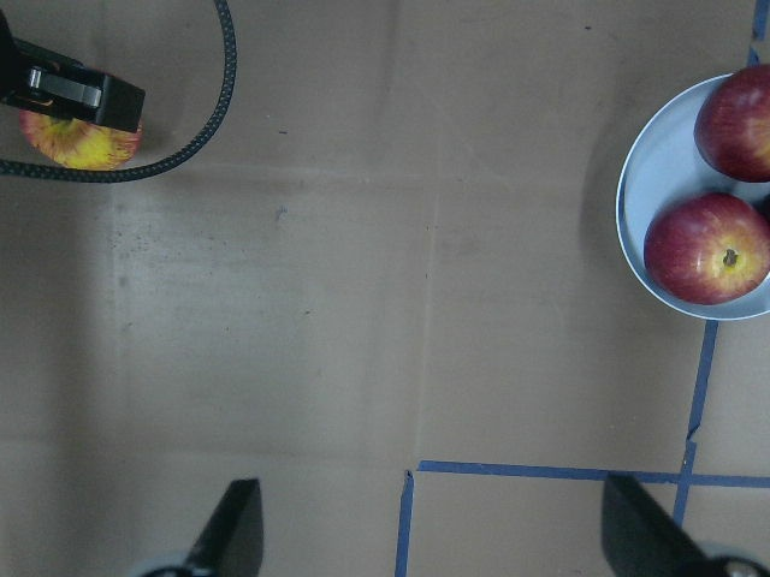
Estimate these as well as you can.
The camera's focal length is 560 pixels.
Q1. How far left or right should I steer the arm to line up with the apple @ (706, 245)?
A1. Right 201 millimetres

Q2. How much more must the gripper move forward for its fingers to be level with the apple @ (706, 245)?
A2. 224 millimetres

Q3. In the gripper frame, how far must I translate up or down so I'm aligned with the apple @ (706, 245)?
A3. Up 65 millimetres

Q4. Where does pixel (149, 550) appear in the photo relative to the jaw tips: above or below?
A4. Below

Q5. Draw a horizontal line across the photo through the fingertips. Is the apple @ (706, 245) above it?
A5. Yes

